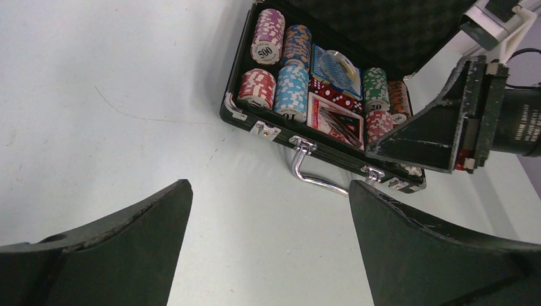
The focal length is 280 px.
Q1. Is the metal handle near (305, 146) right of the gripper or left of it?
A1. Right, judging by the image.

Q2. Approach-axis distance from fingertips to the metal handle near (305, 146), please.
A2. Approximately 0.119 metres.

